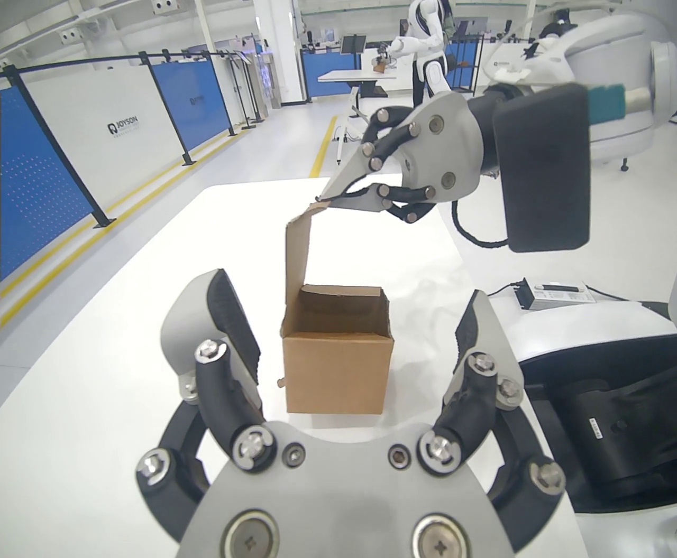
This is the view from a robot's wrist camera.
Is the carton at (339, 369) more than 0.079 metres from where the picture was taken? Yes or no?
Answer:
Yes.
If you measured from the camera, would the point at (375, 132) or the point at (144, 17) be closer? Use a full sentence.
Answer:
Weighing the point at (375, 132) against the point at (144, 17) for camera distance, the nearer is the point at (375, 132).
Is the gap between the camera and the point at (167, 214) smaller than 1 metre? Yes or no?
Answer:
No.
